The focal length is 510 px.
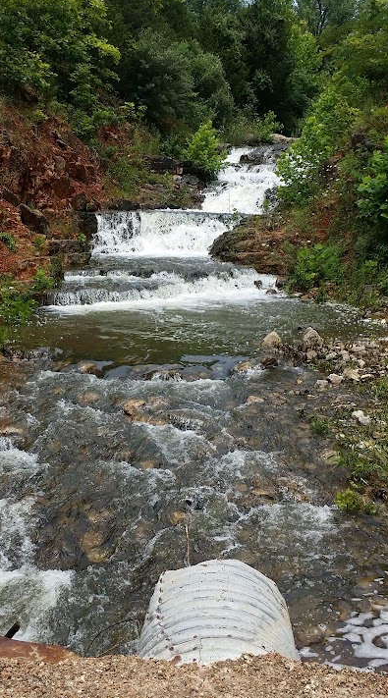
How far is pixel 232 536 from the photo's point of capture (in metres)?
3.55

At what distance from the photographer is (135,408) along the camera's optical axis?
214 inches

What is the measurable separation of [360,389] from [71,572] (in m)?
3.89

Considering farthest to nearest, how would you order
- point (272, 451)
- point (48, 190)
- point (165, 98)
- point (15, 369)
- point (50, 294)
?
1. point (165, 98)
2. point (48, 190)
3. point (50, 294)
4. point (15, 369)
5. point (272, 451)

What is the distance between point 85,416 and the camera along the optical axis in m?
5.30

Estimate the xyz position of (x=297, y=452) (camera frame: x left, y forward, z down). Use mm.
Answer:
(-946, 4656, 947)

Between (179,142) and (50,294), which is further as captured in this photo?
(179,142)

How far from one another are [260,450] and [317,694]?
306 centimetres

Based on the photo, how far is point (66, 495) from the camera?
4048 mm

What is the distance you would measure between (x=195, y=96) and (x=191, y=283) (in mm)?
16491

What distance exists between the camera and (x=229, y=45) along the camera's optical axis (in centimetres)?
2811

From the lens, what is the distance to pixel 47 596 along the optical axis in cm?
309

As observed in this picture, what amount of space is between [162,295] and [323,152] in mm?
7052

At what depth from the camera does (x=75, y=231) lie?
1336 centimetres

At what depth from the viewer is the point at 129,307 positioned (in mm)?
10144

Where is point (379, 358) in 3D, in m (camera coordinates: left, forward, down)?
(-2.48, 6.77, 0.13)

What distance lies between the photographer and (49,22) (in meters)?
15.7

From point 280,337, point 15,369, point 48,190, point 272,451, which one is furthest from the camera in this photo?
point 48,190

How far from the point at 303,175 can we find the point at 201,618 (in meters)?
14.1

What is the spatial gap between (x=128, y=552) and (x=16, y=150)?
11.3m

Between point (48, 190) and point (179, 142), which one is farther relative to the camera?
point (179, 142)

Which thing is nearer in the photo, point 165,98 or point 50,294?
point 50,294

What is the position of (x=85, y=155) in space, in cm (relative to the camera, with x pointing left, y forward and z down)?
(337, 1585, -603)
